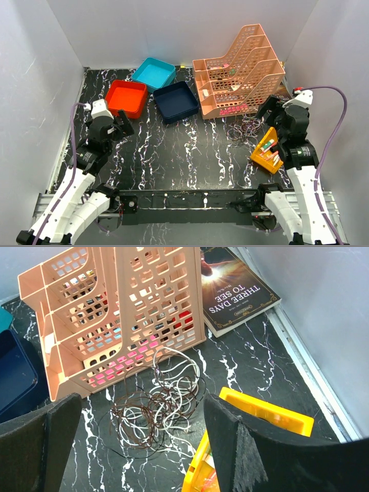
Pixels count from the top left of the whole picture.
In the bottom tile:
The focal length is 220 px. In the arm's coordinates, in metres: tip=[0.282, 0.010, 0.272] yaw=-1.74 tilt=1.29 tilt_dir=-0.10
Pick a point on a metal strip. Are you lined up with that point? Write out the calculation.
Metal strip: at (315, 370)
Spot straight below the gripper: (186, 439)
Gap right in the picture ≈ 0.230 m
Gap up in the picture ≈ 0.107 m
Picture right, in the arm's axes = (cos(yaw), sin(yaw)) = (cos(-1.74), sin(-1.74)) = (-0.168, -0.986)
Picture up, in the arm's axes = (-sin(yaw), cos(yaw)) = (0.986, -0.168)
Move = gap right × picture right + gap up × picture up = 0.230 × (-0.168, -0.986) + 0.107 × (0.986, -0.168) = (0.067, -0.245) m
Goal = tip + move = (0.282, 0.010) + (0.067, -0.245) = (0.349, -0.235) m
Length of the move = √(0.067² + (-0.245)²) = 0.254 m
Lined up (within 0.02 m)? 0.254 ≥ 0.02, so no
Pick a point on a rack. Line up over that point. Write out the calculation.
Rack: at (130, 314)
Spot straight below the gripper: (186, 439)
Gap right in the picture ≈ -0.045 m
Gap up in the picture ≈ 0.149 m
Picture right, in the arm's axes = (cos(yaw), sin(yaw)) = (cos(-1.74), sin(-1.74)) = (-0.168, -0.986)
Picture up, in the arm's axes = (-sin(yaw), cos(yaw)) = (0.986, -0.168)
Move = gap right × picture right + gap up × picture up = -0.045 × (-0.168, -0.986) + 0.149 × (0.986, -0.168) = (0.154, 0.019) m
Goal = tip + move = (0.282, 0.010) + (0.154, 0.019) = (0.436, 0.029) m
Length of the move = √(0.154² + 0.019²) = 0.155 m
Lined up already (within 0.02 m)? 0.155 ≥ 0.02, so no
